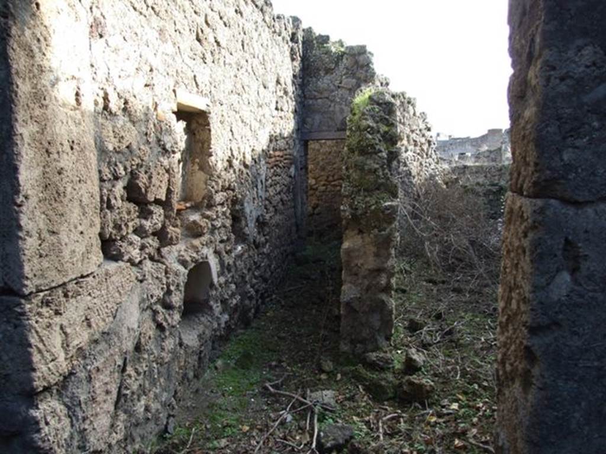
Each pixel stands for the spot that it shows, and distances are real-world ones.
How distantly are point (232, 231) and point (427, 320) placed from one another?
7.21 feet

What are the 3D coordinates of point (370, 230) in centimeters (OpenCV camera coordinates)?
(62, 3, 472)

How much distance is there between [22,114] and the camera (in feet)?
6.59

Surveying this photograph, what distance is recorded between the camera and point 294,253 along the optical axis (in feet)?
25.6

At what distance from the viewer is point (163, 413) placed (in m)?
3.52

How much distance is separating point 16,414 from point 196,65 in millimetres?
2838

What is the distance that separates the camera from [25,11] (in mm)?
2029

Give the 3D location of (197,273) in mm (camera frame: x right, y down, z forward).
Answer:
(-924, 406, 4523)

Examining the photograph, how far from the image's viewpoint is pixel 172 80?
141 inches

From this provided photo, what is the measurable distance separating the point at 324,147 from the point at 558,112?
8283 millimetres

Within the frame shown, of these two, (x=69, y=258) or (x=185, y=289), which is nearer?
(x=69, y=258)

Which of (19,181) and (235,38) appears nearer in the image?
(19,181)

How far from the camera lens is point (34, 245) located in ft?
6.82

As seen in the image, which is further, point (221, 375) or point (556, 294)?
point (221, 375)

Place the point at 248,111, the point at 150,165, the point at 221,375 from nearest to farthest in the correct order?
the point at 150,165
the point at 221,375
the point at 248,111

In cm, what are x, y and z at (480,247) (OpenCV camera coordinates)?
(243, 28, 708)

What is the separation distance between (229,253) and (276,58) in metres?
3.13

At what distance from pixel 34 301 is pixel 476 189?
7.97 meters

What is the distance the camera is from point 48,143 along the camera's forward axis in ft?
7.10

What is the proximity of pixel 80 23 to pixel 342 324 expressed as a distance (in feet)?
10.7

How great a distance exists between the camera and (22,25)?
2.01 m

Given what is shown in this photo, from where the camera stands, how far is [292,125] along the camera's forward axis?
771 cm

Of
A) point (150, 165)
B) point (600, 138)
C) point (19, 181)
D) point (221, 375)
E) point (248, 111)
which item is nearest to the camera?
point (600, 138)
